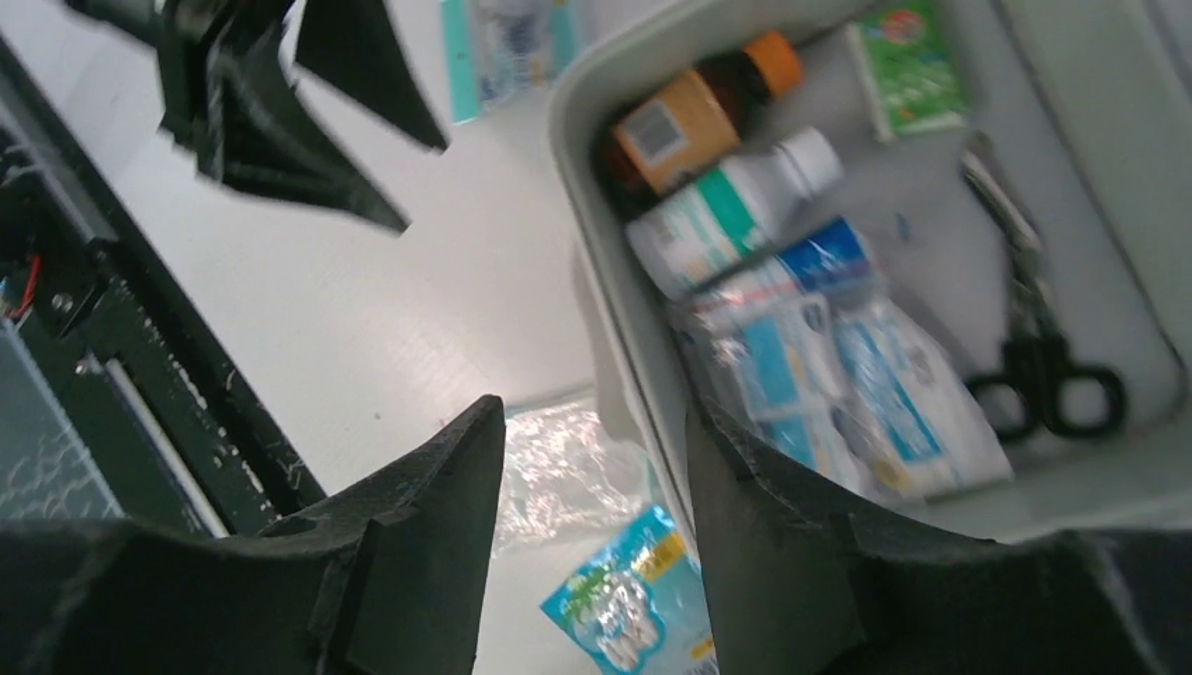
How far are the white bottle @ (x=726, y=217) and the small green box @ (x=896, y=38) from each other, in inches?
4 in

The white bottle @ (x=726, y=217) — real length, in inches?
4 in

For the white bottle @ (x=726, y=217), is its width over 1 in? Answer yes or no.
Yes

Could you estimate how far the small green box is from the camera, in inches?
11 in

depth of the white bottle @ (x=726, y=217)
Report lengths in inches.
11 in

